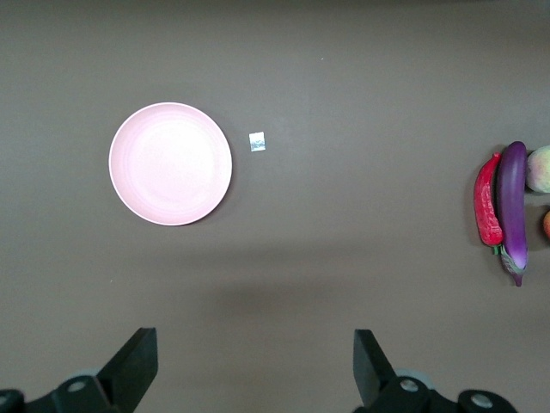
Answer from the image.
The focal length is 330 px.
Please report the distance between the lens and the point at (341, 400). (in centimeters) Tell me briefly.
From where the picture was taken, the point at (341, 400) is about 60.4 cm away.
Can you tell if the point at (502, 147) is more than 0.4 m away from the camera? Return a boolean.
True
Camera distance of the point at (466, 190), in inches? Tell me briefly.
From the lens, the point at (466, 190) is about 22.8 in away.
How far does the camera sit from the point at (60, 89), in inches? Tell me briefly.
In camera coordinates, the point at (60, 89) has a depth of 21.5 in.
